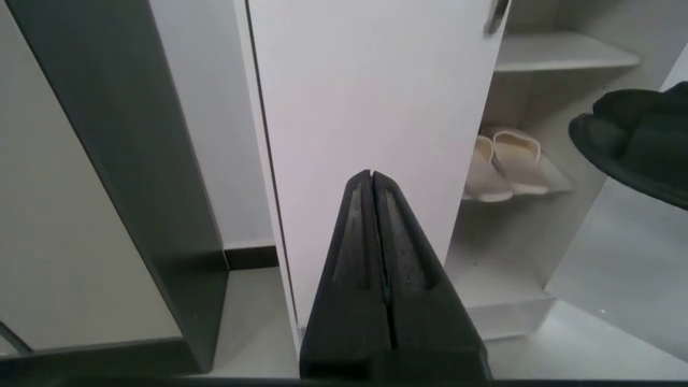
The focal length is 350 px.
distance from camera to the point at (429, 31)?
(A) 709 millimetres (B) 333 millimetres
(B) 333 millimetres
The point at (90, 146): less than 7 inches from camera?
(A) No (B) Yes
(A) No
